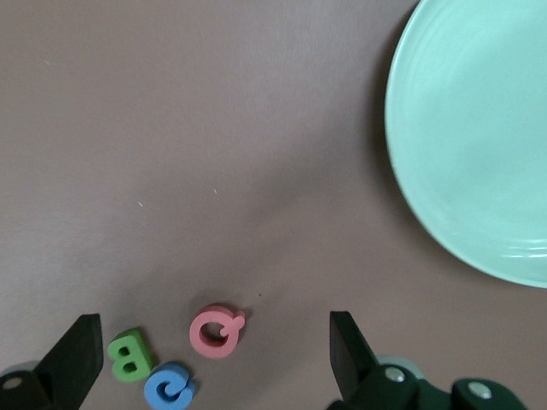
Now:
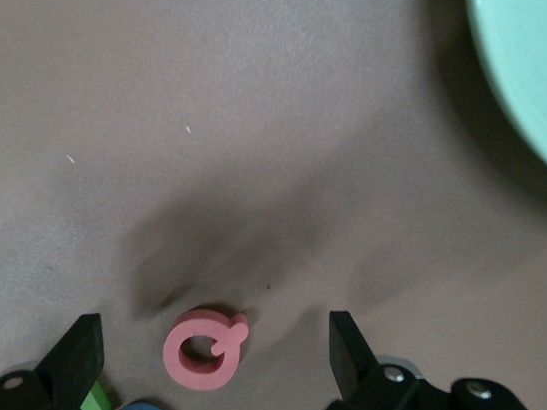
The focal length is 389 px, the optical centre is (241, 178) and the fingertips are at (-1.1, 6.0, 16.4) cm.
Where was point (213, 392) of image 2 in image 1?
[220, 360]
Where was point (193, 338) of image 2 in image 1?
[209, 323]
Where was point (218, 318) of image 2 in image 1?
[226, 312]
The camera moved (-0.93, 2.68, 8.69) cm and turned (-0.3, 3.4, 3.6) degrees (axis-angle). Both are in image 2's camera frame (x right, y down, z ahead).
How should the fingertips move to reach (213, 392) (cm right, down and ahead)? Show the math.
In image 1: (220, 360)
Lens distortion: small
Without the rotation = (220, 360) rotated by (0.3, -3.4, -3.6) degrees = (208, 360)
Parallax in y = 360 − 392 = -32 px
Pixels from centre = 360 − 178 = 182 px
Depth = (focal length × move down − pixels from centre × move ahead) / parallax = (389 × 2.68 − 182 × 8.69) / (-32) = (1042.52 − 1581.58) / (-32) = -539.06 / (-32) = 16.8 cm
Right of the camera = (x − centre x) × depth / focal length = (213 − 241) × 16.8 / 389 = -1.2 cm
Down from the camera = (y − centre y) × depth / focal length = (392 − 178) × 16.8 / 389 = 9.2 cm
Offset = (right, down, depth) − fingertips = (-1.2, 9.2, 16.8) − (-1.1, 6.0, 16.4) = (-0.1, 3.2, 0.4) cm
Between the fingers? no
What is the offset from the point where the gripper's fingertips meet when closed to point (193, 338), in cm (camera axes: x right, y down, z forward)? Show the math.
In image 1: (209, 323)
Lens distortion: small
Without the rotation = (209, 323) rotated by (0.3, -3.4, -3.6) degrees = (195, 324)
Parallax in y = 324 − 338 = -14 px
Pixels from centre = 324 − 178 = 146 px
Depth = (focal length × move down − pixels from centre × move ahead) / parallax = (389 × 2.68 − 146 × 8.69) / (-14) = (1042.52 − 1268.74) / (-14) = -226.22 / (-14) = 16.2 cm
Right of the camera = (x − centre x) × depth / focal length = (193 − 241) × 16.2 / 389 = -2.0 cm
Down from the camera = (y − centre y) × depth / focal length = (338 − 178) × 16.2 / 389 = 6.7 cm
Offset = (right, down, depth) − fingertips = (-2.0, 6.7, 16.2) − (-1.1, 6.0, 16.4) = (-0.9, 0.7, -0.2) cm
Between the fingers? yes
